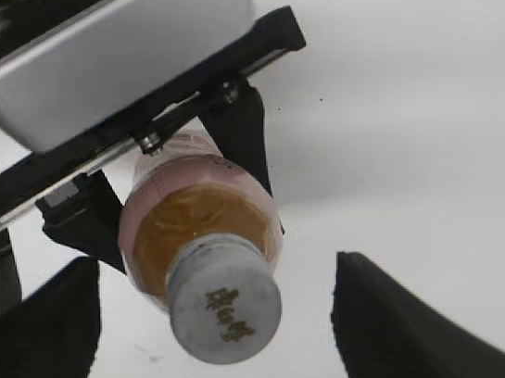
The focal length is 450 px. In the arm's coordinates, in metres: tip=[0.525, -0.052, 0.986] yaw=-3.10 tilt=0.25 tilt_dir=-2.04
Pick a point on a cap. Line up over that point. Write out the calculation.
Cap: pixel (224, 298)
Spot straight below the gripper: (221, 288)
Gap right in the image ≈ -0.001 m
Gap up in the image ≈ 0.001 m
Image right, in the arm's axes = (cos(yaw), sin(yaw)) = (cos(-3.10), sin(-3.10)) = (-0.999, -0.042)
Image up, in the arm's axes = (-sin(yaw), cos(yaw)) = (0.042, -0.999)
Move = gap right × image right + gap up × image up = -0.001 × (-0.999, -0.042) + 0.001 × (0.042, -0.999) = (0.001, -0.001) m
Target = tip + move = (0.525, -0.052) + (0.001, -0.001) = (0.526, -0.053) m
Length of the move = √(0.001² + (-0.001)²) = 0.001 m
Lined up already (within 0.02 m)? 0.001 < 0.02, so yes
